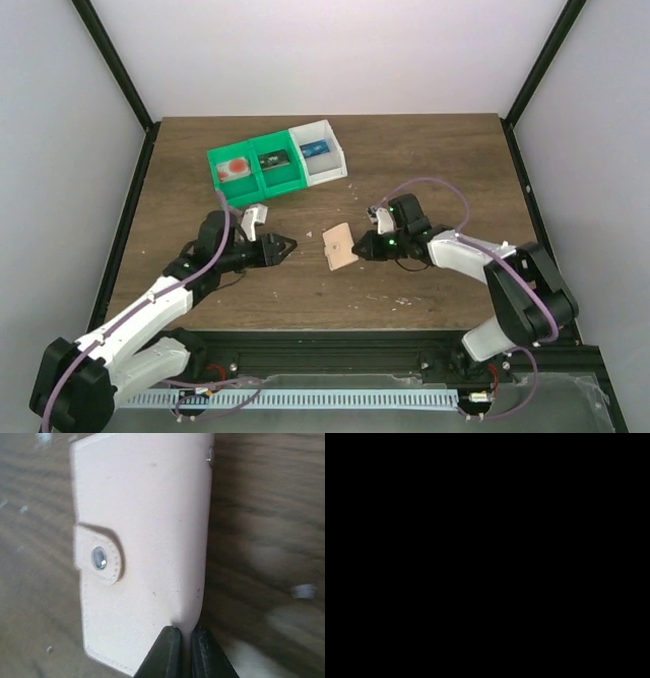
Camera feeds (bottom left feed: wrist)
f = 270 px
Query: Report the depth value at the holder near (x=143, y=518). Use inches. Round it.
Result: 4
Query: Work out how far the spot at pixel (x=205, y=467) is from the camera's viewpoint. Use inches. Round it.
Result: 3
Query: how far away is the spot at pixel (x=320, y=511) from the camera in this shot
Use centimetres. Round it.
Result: 8
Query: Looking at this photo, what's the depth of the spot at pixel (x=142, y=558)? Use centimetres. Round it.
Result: 10
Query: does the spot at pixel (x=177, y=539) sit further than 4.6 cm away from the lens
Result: Yes
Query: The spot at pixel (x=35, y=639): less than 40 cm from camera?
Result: Yes
